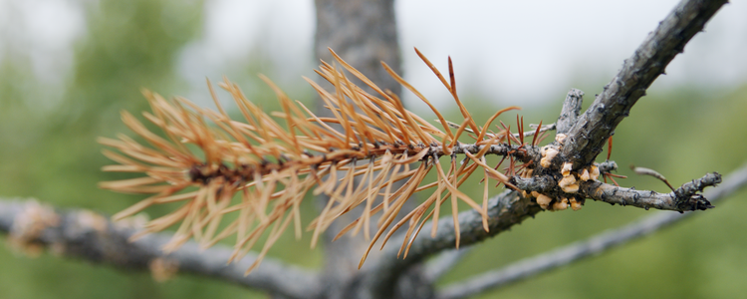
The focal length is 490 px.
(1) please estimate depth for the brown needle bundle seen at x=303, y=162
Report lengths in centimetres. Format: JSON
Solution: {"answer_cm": 15.9}
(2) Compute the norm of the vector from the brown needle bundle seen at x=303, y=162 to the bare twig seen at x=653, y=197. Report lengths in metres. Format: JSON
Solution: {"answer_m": 0.115}
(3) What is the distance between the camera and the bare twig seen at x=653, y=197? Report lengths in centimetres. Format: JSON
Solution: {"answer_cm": 15.8}
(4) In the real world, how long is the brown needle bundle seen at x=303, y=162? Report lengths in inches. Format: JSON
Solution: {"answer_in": 5.6}
